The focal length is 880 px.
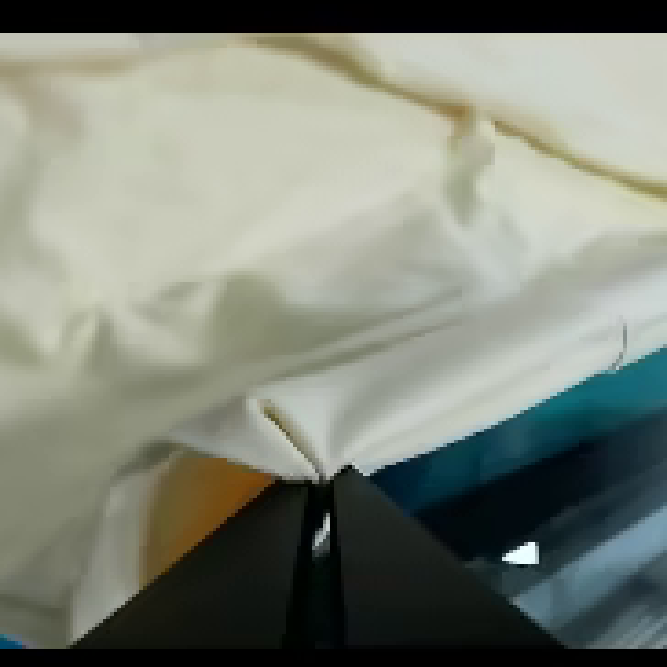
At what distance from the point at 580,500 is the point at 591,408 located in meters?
0.066

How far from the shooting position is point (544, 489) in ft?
1.936

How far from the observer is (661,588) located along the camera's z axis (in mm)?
713

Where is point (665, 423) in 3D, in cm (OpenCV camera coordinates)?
(26.9, 7.3, 71.8)

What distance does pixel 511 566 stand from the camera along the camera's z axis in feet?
1.843

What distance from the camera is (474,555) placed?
0.535 metres

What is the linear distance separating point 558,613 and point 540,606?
28 millimetres

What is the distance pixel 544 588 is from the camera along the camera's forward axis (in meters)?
0.571

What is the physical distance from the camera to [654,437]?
2.314ft

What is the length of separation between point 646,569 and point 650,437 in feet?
0.337

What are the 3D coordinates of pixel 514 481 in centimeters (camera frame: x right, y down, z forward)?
(11.6, 9.5, 56.6)

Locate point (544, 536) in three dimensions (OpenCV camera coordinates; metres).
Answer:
(0.141, 0.136, 0.587)

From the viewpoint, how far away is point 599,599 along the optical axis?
62.5 cm

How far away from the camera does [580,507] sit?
62.6 centimetres

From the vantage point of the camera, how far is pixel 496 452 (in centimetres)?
54.9

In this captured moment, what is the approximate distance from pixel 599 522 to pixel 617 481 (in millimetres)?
47
